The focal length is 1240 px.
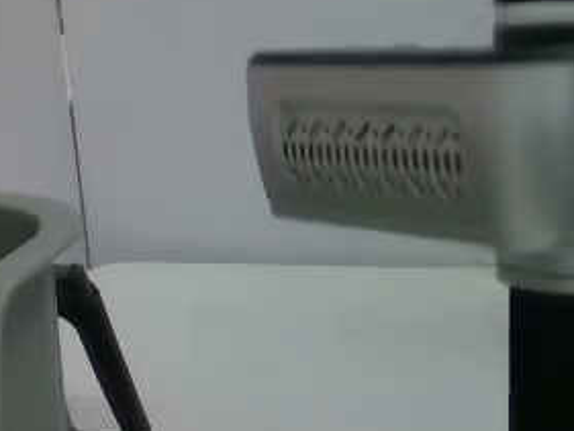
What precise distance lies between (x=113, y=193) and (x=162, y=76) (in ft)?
0.324

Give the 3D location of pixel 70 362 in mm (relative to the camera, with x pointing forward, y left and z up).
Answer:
(730, 125, -85)

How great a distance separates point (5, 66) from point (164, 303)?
0.201 m

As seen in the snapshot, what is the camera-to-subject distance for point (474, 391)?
652 mm

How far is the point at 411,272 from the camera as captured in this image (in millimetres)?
857

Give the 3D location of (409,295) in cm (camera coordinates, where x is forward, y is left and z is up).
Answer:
(80.9, -8.0, -5.2)

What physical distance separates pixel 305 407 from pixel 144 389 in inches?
3.79

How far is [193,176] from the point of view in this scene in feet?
3.010

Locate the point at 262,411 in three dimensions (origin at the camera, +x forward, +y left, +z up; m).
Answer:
(0.645, 0.013, -0.102)

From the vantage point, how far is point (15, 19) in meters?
0.886

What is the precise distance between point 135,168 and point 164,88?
0.065 metres

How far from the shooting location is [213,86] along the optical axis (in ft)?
2.936

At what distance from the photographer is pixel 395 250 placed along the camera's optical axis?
2.918 feet

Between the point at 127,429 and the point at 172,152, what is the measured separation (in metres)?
0.378

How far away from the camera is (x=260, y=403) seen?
0.656 m

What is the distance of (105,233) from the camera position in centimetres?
95.0

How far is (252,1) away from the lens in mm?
871

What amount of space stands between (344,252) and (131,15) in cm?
22.7
